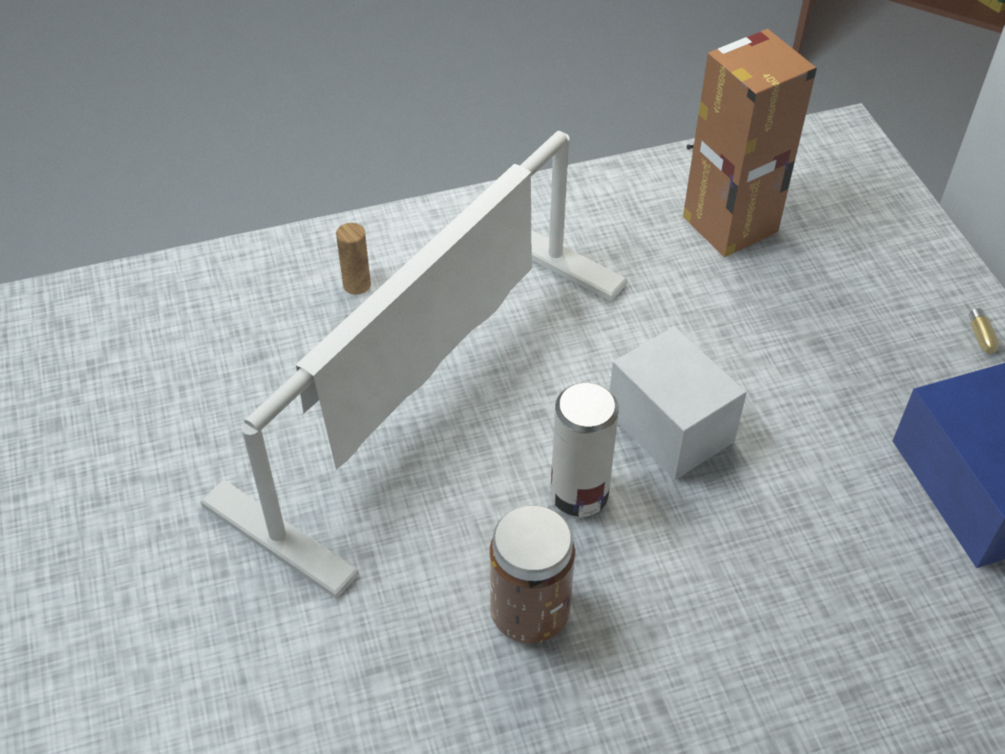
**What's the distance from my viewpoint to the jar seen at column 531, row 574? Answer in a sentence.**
Measured from the camera, the jar seen at column 531, row 574 is 97.9 centimetres away.

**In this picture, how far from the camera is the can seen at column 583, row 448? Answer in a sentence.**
The photo places the can seen at column 583, row 448 at a depth of 106.0 centimetres.

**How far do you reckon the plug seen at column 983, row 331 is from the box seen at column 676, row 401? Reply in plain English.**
Straight-line distance, the plug seen at column 983, row 331 to the box seen at column 676, row 401: 35.5 centimetres.

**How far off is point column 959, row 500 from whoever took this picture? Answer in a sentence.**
Point column 959, row 500 appears at a camera distance of 111.1 centimetres.

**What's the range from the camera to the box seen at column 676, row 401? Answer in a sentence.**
The depth of the box seen at column 676, row 401 is 113.3 centimetres.

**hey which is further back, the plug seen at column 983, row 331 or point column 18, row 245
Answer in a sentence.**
As for the plug seen at column 983, row 331 and point column 18, row 245, the farther away is point column 18, row 245.

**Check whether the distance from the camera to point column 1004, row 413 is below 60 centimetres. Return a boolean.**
false

